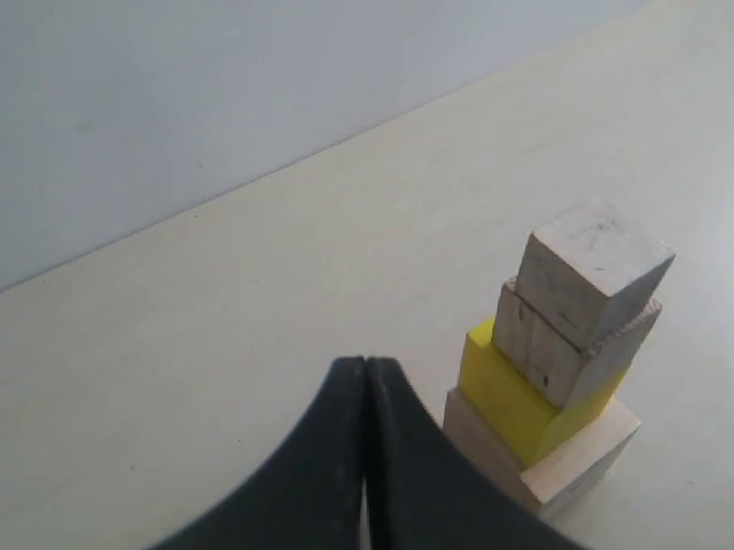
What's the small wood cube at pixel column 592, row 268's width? 5.4 centimeters
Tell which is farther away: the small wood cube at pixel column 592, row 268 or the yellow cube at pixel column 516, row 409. The yellow cube
